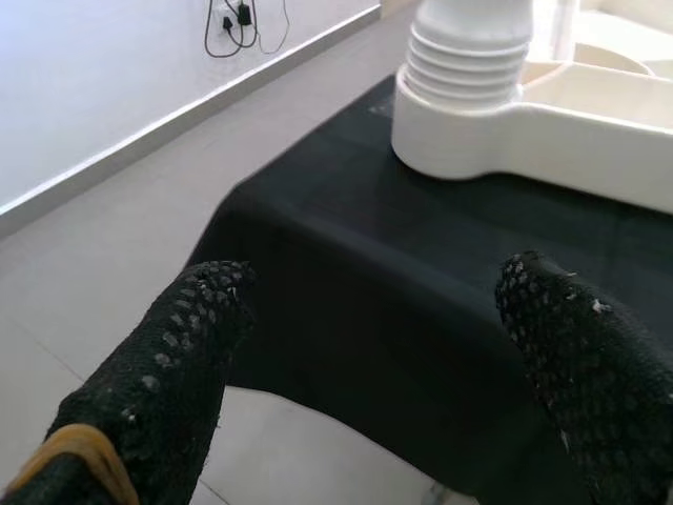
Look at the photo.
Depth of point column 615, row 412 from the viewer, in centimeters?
6.2
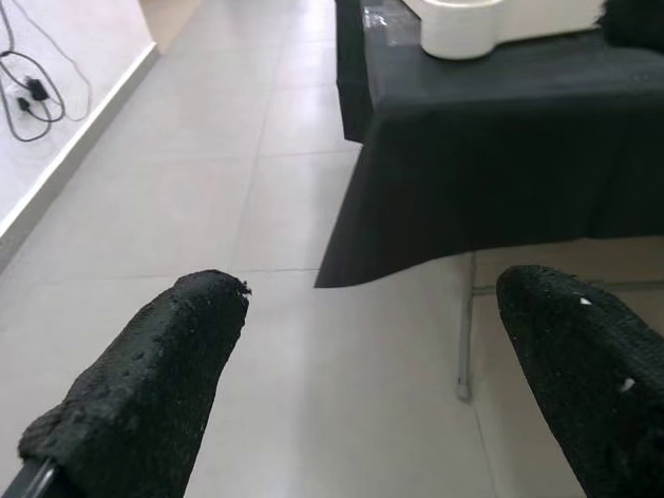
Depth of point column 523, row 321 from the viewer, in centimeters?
9.1
